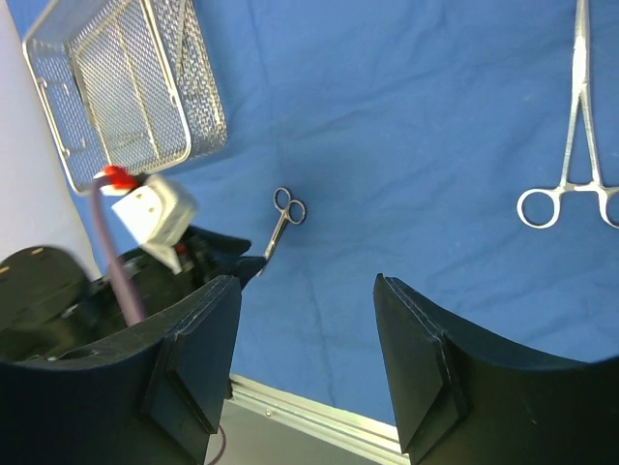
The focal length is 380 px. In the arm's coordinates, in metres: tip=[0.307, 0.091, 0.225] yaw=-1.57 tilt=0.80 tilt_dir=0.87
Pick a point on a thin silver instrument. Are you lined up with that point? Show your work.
Thin silver instrument: pixel (581, 94)
Spot straight below the gripper: (467, 176)
Error right in the picture ≈ 0.063 m
Error up in the picture ≈ 0.066 m
Picture right, in the arm's axes = (cos(yaw), sin(yaw)) = (cos(-1.57), sin(-1.57)) = (0.001, -1.000)
Picture up, in the arm's axes = (-sin(yaw), cos(yaw)) = (1.000, 0.001)
Move = error right · picture right + error up · picture up = 0.063 · (0.001, -1.000) + 0.066 · (1.000, 0.001) = (0.066, -0.063) m
New position = tip + move = (0.307, 0.091) + (0.066, -0.063) = (0.373, 0.028) m
Distance to move = √(0.066² + (-0.063)²) = 0.091 m
Lined up (within 0.02 m)? 0.091 ≥ 0.02, so no
